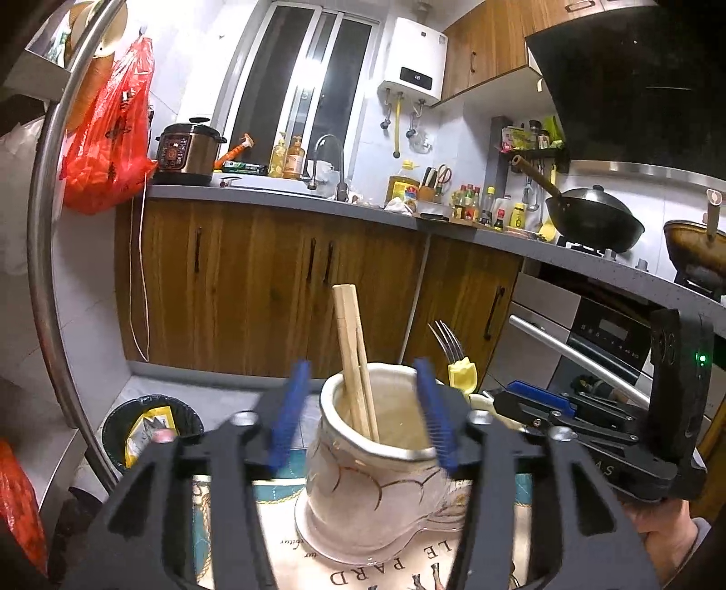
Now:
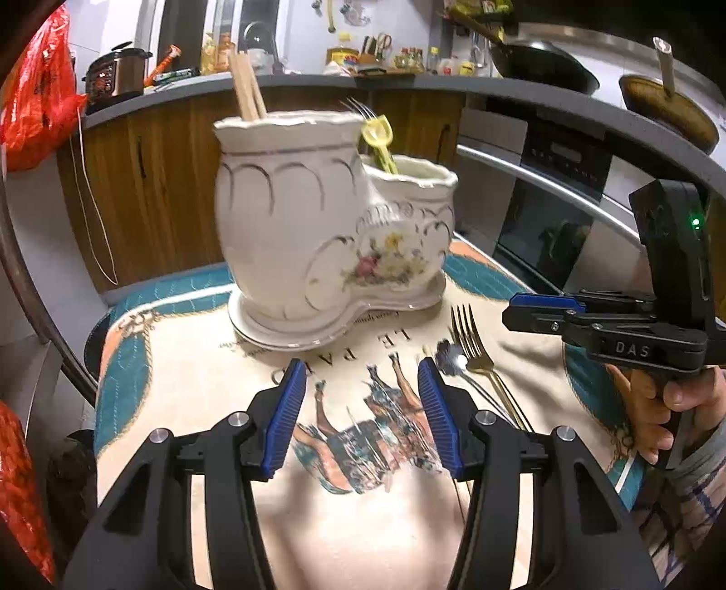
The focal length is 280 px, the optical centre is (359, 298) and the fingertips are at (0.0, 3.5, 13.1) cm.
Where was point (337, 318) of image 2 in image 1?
[395, 540]
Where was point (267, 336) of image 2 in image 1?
[332, 550]
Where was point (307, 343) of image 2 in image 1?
[367, 561]
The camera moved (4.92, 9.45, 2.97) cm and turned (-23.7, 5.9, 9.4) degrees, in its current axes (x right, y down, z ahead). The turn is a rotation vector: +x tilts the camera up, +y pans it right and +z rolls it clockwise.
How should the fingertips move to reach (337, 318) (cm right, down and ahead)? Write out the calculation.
In image 1: (395, 540)
Lens distortion: too large to triangulate
Estimated depth ≈ 19.5 cm
Right of the camera = (x − centre x) × depth / focal length = (337 − 359) × 19.5 / 280 = -1.5 cm
Down from the camera = (y − centre y) × depth / focal length = (318 − 298) × 19.5 / 280 = 1.4 cm
From the fingertips = (right, down, depth) − fingertips = (-1.5, 1.4, 19.5) − (0.0, 3.5, 13.1) = (-1.5, -2.1, 6.4) cm
Between the fingers? no
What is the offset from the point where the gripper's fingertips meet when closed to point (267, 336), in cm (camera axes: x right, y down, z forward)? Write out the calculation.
In image 1: (332, 550)
Lens distortion: too large to triangulate
Estimated depth ≈ 17.8 cm
Right of the camera ≈ -6.1 cm
Down from the camera ≈ 2.6 cm
From the fingertips = (right, down, depth) − fingertips = (-6.1, 2.6, 17.8) − (0.0, 3.5, 13.1) = (-6.1, -0.9, 4.7) cm
Between the fingers? no
